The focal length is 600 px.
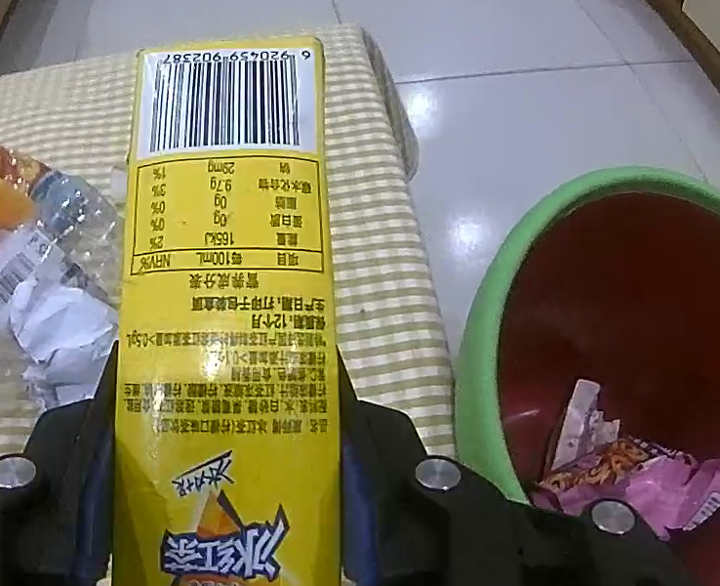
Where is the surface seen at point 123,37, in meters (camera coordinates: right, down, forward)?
(-0.519, -0.574, 1.186)

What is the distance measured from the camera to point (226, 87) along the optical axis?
10.3cm

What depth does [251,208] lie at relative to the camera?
98 mm

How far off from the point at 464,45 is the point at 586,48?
0.918 feet

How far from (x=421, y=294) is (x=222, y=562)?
241 millimetres

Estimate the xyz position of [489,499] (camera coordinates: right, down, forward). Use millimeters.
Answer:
(19, 30, 82)

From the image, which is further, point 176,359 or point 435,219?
point 435,219

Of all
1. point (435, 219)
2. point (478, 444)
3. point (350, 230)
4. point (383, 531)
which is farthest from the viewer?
point (435, 219)

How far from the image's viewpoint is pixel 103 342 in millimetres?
241

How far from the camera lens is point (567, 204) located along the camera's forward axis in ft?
0.976

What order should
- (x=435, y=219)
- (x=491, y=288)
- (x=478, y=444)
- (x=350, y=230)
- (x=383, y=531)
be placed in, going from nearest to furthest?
(x=383, y=531) → (x=478, y=444) → (x=491, y=288) → (x=350, y=230) → (x=435, y=219)

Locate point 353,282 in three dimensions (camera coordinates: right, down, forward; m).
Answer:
(-0.003, -0.005, 0.320)

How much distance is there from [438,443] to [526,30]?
3.784 ft

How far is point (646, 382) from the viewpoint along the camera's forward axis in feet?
1.425

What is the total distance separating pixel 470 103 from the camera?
105.7cm

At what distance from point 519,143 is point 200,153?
3.233 ft

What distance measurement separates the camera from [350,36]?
17.23 inches

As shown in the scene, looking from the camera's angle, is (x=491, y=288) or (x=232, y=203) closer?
(x=232, y=203)

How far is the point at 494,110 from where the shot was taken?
1046mm

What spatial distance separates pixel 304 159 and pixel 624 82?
1.213 m

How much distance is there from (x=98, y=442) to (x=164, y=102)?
0.201ft

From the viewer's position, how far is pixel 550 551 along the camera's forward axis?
7.6cm

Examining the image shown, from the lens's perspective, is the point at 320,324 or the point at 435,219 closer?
the point at 320,324
